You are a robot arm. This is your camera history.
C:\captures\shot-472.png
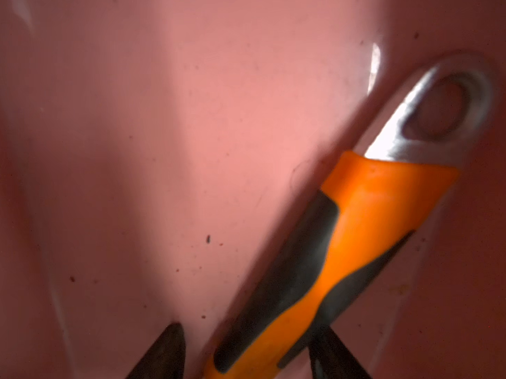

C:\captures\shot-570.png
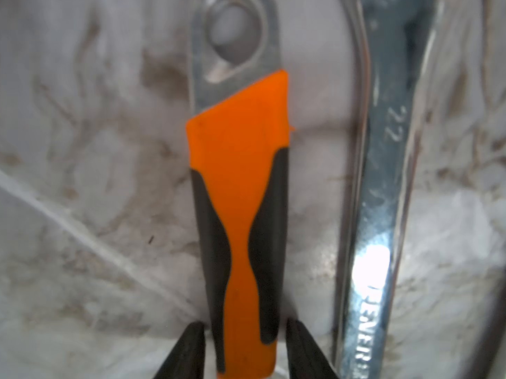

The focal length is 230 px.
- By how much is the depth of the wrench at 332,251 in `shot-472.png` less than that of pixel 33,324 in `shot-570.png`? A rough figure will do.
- 24 mm
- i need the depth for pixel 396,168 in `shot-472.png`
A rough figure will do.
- 62 mm
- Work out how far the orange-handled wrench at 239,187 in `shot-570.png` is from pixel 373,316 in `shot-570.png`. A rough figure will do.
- 68 mm
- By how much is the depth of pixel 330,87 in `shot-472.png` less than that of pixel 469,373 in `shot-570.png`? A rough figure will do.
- 32 mm
